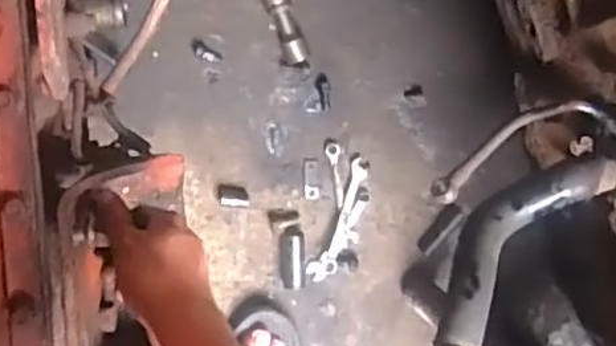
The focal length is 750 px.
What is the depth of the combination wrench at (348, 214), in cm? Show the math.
Edge pixels: (356, 152), (334, 272)
Actual size across the view ≈ 17.4 cm
Apparent size = sqrt((356 - 334)^2 + (272 - 152)^2) = 122 px
Distance = focal length * actual size / apparent size = 750 * 17.4 / 122 = 107.0 cm
